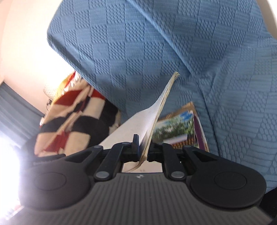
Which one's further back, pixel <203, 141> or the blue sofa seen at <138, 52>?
the blue sofa seen at <138, 52>
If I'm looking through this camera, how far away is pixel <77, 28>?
32.7 cm
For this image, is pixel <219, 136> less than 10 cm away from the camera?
no
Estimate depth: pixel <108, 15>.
28.8 cm
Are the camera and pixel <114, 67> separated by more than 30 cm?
yes
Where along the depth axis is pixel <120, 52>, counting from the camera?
37.3 cm
